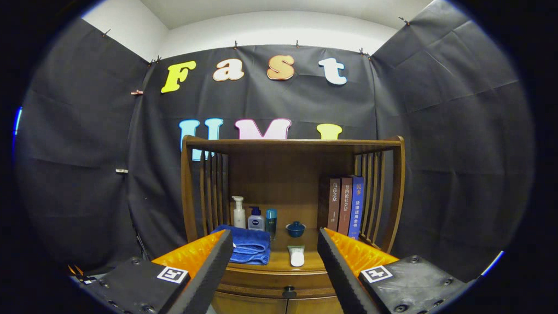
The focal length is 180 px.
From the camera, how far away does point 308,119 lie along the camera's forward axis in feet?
3.66

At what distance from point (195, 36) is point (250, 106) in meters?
1.19

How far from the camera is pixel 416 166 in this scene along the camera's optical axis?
79.6 cm

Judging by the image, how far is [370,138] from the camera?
1.11 metres

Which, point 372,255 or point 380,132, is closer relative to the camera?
point 372,255

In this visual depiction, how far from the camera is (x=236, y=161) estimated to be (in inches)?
29.19

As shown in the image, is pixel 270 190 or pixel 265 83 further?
pixel 265 83

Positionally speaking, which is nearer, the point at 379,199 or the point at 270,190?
the point at 379,199

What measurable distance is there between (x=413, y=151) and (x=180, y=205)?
4.997 ft

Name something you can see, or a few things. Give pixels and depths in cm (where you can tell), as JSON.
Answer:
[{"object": "folded blue towel", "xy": [250, 245], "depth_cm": 43.8}, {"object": "small blue lidded cup", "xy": [295, 228], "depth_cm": 60.1}, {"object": "wooden cabinet", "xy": [285, 294]}, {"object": "countertop", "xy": [278, 262], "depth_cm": 42.1}]

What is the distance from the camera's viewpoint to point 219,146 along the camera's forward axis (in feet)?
1.44

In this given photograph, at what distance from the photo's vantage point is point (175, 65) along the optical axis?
3.762ft

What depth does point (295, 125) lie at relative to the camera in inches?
43.85

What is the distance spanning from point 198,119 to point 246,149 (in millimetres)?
771

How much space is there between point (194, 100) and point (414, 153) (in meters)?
1.47

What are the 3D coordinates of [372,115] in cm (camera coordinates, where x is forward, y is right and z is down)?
(112.1, 66.2, -34.2)

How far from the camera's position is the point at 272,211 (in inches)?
22.78

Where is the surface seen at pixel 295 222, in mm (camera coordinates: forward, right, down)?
(622, 60, 280)
